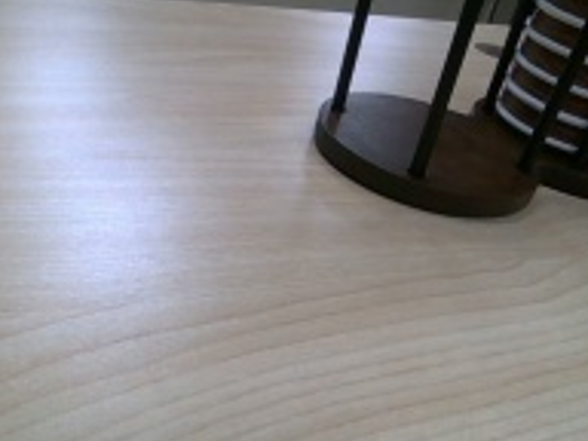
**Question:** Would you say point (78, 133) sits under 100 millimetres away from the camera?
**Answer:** No

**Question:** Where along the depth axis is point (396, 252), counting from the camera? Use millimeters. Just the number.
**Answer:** 261

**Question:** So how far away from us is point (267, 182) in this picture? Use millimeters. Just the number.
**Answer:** 284

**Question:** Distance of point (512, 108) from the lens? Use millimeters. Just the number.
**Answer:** 367

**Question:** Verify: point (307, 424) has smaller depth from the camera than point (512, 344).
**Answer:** Yes

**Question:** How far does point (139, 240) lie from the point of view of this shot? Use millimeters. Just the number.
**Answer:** 225

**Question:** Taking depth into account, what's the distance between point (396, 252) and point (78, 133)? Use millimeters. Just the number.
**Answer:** 143

